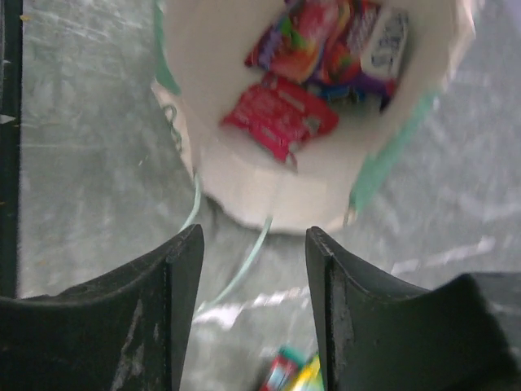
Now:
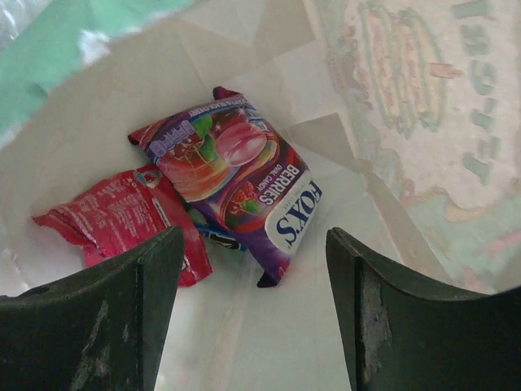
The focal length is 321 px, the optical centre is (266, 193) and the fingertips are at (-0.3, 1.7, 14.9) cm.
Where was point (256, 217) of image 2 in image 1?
[352, 66]
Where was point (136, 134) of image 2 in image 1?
[248, 59]
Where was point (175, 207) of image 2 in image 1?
[294, 89]
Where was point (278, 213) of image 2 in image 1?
[370, 53]
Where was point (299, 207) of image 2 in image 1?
[387, 39]
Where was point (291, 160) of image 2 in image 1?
[366, 8]
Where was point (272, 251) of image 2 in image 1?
[374, 82]
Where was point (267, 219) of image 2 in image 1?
[361, 62]
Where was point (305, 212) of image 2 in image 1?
[394, 40]
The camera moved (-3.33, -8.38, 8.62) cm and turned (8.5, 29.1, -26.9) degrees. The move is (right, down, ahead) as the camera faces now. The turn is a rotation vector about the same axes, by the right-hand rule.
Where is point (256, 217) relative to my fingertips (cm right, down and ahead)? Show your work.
Match in image 1: (352, 66)
Lens distortion: small
With the camera's turn undone = (352, 66) rotated by (-8.5, -29.1, 26.9) degrees = (225, 133)
Disparity in y = 133 - 217 = -84 px
Pixels from centre = 133 - 193 = -60 px
Depth = (focal length * move down - pixels from centre * move ahead) / disparity = (321 * (-8.38) - (-60) * 8.62) / (-84) = (-2689.98 - (-517.2)) / (-84) = -2172.78 / (-84) = 25.9 cm
Right of the camera = (x - centre x) * depth / focal length = (256 - 266) * 25.9 / 321 = -0.8 cm
Down from the camera = (y - centre y) * depth / focal length = (217 - 193) * 25.9 / 321 = 1.9 cm
Offset = (right, down, depth) - fingertips = (-0.8, 1.9, 25.9) - (-0.3, 1.7, 14.9) = (-0.5, 0.2, 11.0) cm
Would the fingertips close on that exact spot? no
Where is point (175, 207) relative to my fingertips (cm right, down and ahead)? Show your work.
Match in image 1: (294, 89)
Lens distortion: small
With the camera's turn undone = (294, 89) rotated by (-8.5, -29.1, 26.9) degrees = (167, 120)
Disparity in y = 120 - 207 = -87 px
Pixels from centre = 120 - 193 = -73 px
Depth = (focal length * move down - pixels from centre * move ahead) / disparity = (321 * (-8.38) - (-73) * 8.62) / (-87) = (-2689.98 - (-629.26)) / (-87) = -2060.72 / (-87) = 23.7 cm
Right of the camera = (x - centre x) * depth / focal length = (175 - 266) * 23.7 / 321 = -6.7 cm
Down from the camera = (y - centre y) * depth / focal length = (207 - 193) * 23.7 / 321 = 1.0 cm
Offset = (right, down, depth) - fingertips = (-6.7, 1.0, 23.7) - (-0.3, 1.7, 14.9) = (-6.4, -0.7, 8.8) cm
Would the fingertips close on that exact spot? no
